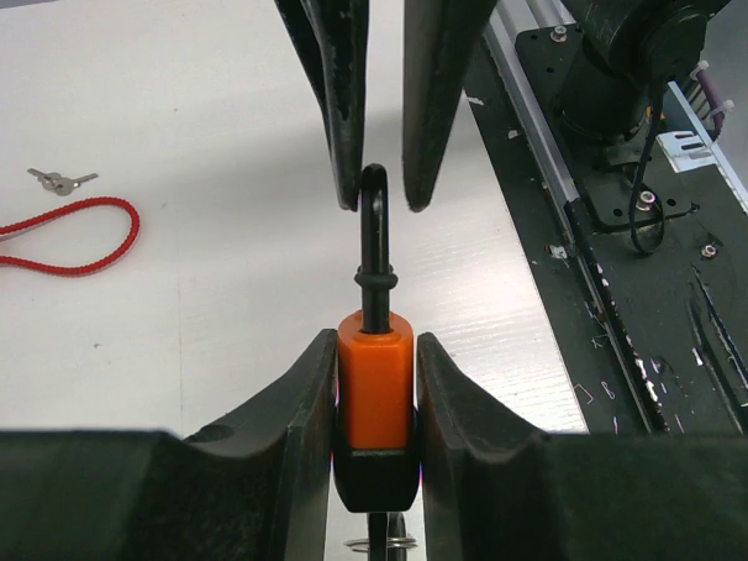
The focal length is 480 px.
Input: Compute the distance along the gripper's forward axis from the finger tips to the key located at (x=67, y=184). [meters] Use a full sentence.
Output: Depth-wise, along the approach, the key located at (x=67, y=184) lies in front of the fingers by 0.210 meters.
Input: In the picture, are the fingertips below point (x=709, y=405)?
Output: No.
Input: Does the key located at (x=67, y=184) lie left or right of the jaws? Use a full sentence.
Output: Horizontally, the key located at (x=67, y=184) is offset from the gripper to the left.
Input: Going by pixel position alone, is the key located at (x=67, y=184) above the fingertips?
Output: Yes.
